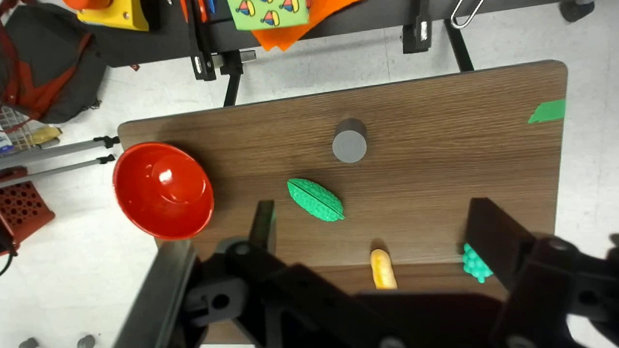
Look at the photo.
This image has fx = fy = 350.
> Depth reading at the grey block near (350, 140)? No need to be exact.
45 cm
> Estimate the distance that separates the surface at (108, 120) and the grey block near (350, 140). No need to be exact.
128 cm
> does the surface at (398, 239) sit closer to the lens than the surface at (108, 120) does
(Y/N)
Y
